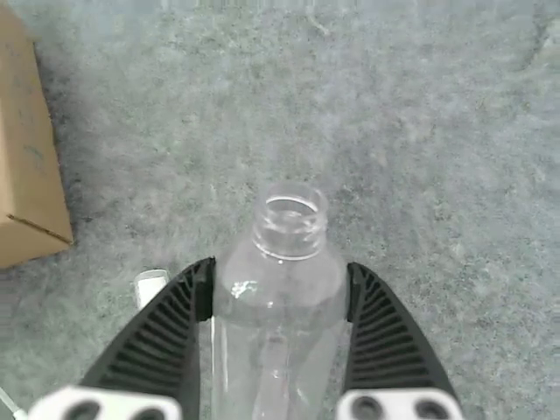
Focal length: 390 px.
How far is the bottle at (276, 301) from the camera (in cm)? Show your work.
True size ≈ 4.1 cm
Endpoints: (213, 301), (346, 301)
Apparent size = 346 − 213 = 133 px
Depth = focal length × true size ÷ apparent size = 390 × 4.1 ÷ 133 = 12.0 cm
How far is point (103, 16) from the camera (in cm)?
29.0
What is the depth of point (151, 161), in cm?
25.0
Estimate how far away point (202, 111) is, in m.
0.264
